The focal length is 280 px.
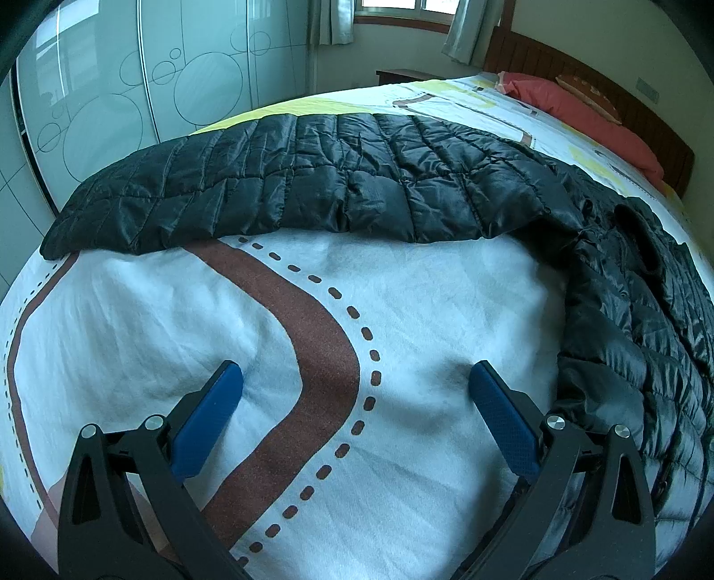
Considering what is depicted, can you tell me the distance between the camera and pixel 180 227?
14.4cm

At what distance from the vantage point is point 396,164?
183 mm

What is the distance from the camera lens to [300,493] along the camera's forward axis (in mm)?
81

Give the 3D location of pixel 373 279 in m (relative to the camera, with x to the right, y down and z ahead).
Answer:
(0.009, -0.006, 0.146)

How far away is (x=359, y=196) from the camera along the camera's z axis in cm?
15.5

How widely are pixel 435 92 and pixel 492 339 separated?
67.5 centimetres

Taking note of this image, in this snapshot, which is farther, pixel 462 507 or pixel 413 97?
pixel 413 97

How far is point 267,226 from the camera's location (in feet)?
0.50

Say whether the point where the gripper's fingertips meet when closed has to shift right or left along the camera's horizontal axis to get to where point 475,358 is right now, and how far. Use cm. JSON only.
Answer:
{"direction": "right", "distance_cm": 5.6}

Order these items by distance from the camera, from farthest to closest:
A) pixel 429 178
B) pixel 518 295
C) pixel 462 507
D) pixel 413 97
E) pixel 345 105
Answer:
1. pixel 413 97
2. pixel 345 105
3. pixel 429 178
4. pixel 518 295
5. pixel 462 507

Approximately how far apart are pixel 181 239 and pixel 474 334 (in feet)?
0.58

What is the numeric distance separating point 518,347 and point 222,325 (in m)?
0.15

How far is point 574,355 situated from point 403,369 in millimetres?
89

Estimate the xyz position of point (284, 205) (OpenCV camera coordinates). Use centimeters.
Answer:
(-4.2, -5.0, 15.5)

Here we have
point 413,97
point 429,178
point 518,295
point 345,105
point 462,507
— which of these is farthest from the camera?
point 413,97

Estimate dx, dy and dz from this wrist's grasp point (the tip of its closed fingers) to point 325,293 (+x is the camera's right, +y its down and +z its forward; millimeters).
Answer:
(-15, -33, 6)

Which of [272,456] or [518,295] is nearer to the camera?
[272,456]

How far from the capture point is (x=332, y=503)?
0.08m

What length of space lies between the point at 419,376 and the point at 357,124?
0.703 feet

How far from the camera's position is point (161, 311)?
124 mm

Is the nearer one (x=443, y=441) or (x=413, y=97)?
(x=443, y=441)

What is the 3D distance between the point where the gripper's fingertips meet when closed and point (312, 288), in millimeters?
42

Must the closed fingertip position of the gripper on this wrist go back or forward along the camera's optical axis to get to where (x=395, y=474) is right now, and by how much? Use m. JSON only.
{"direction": "back", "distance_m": 0.043}

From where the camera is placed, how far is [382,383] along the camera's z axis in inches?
4.34

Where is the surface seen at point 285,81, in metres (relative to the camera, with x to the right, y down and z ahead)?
(-0.565, -1.666, 1.705)

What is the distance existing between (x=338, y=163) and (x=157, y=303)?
0.474ft

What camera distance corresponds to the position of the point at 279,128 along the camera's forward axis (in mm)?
199
